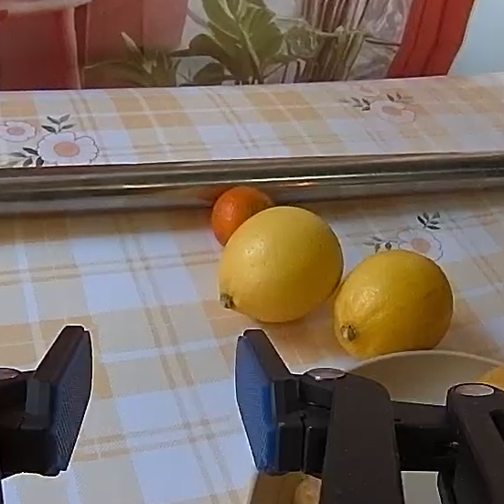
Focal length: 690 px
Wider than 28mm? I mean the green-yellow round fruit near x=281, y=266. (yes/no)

yes

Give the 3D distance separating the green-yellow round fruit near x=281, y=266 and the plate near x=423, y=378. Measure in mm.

about 86mm

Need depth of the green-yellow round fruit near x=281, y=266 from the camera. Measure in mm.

about 311mm

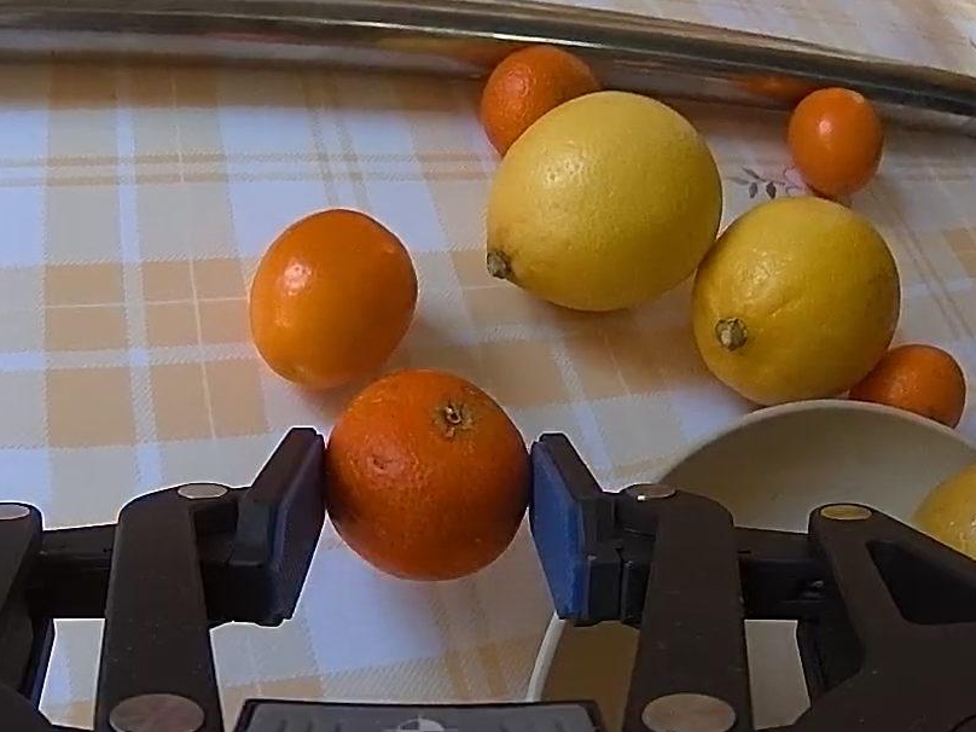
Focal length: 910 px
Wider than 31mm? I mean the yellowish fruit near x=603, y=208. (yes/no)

yes

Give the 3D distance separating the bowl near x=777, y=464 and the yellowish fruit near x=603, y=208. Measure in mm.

about 75mm

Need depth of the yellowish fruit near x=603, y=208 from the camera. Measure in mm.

about 211mm

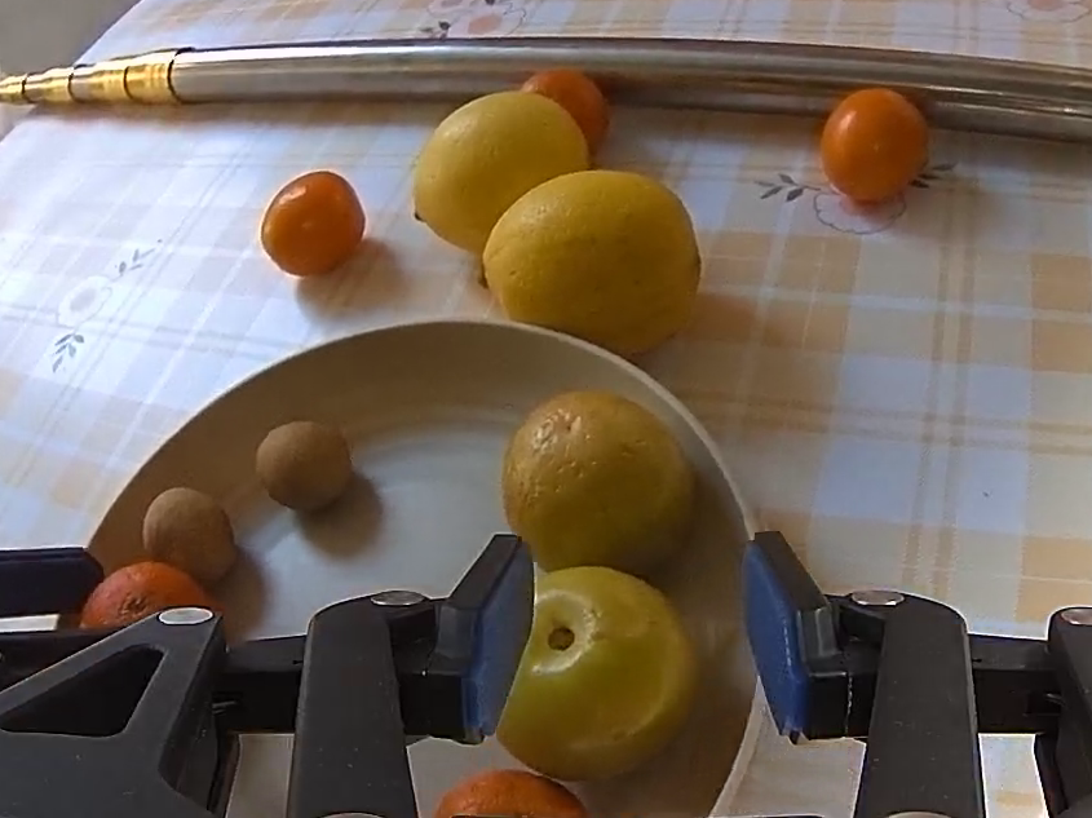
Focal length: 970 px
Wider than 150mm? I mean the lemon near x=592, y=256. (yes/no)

no

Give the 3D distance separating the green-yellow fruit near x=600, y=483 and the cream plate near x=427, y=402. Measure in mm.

about 87mm

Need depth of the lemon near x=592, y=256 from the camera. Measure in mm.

about 268mm

